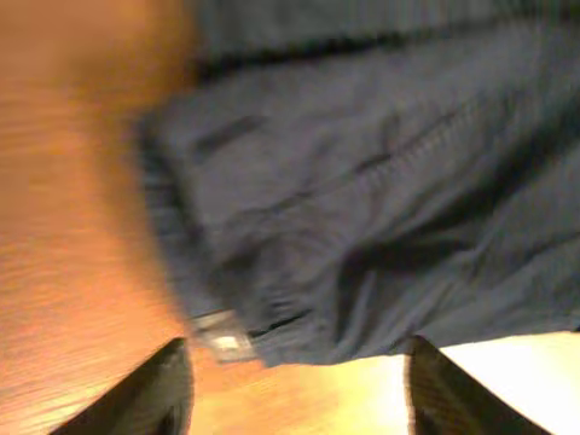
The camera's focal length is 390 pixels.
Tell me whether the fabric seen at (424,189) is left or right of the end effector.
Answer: right
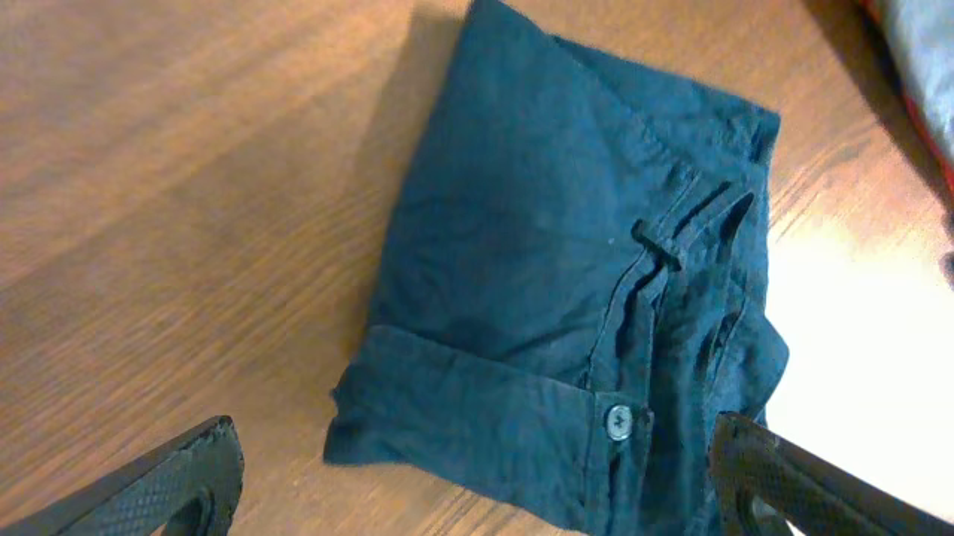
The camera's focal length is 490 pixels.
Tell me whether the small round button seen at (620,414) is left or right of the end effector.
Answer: right
